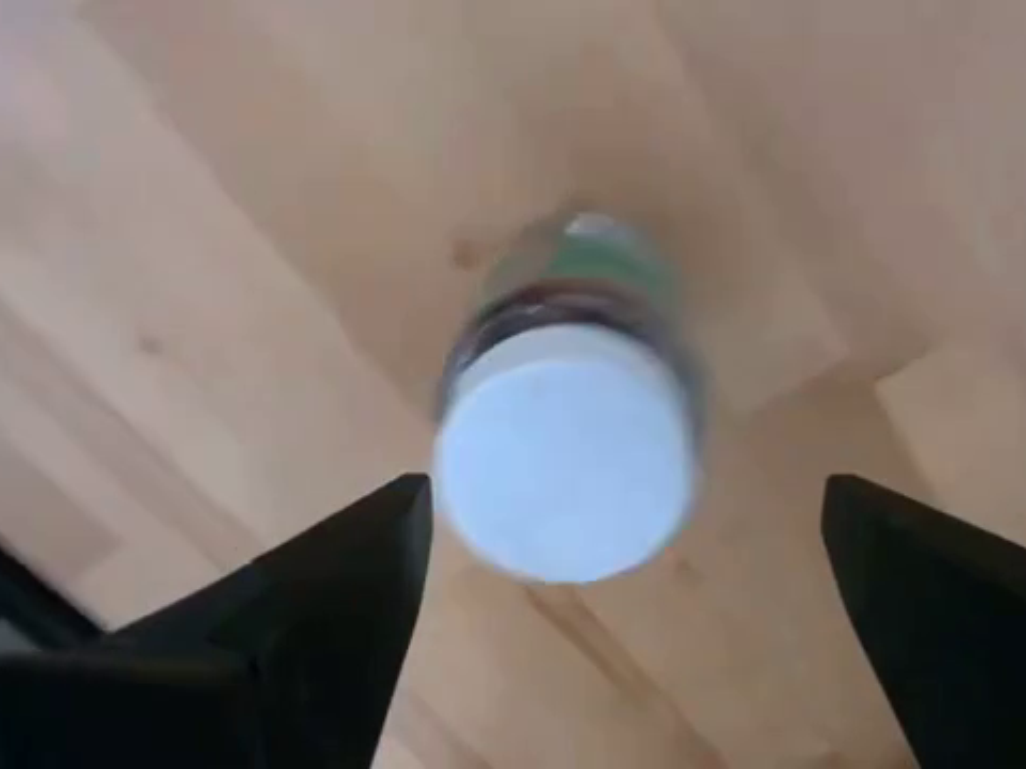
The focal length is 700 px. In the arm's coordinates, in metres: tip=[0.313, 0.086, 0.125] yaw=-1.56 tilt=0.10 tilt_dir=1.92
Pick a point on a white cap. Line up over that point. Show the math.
White cap: pixel (567, 451)
Spot straight below the gripper: (651, 438)
Error right in the image ~ -0.016 m
Error up in the image ~ -0.003 m
Image right, in the arm's axes = (cos(yaw), sin(yaw)) = (cos(-1.56), sin(-1.56)) = (0.011, -1.000)
Image up, in the arm's axes = (-sin(yaw), cos(yaw)) = (1.000, 0.011)
Move = error right * image right + error up * image up = -0.016 * (0.011, -1.000) + (-0.003) * (1.000, 0.011) = (-0.003, 0.016) m
Goal = tip + move = (0.313, 0.086) + (-0.003, 0.016) = (0.310, 0.102) m
Length of the move = sqrt((-0.003)**2 + 0.016**2) = 0.016 m
Lined up before moving (within 0.02 m)? 0.016 < 0.02, so yes
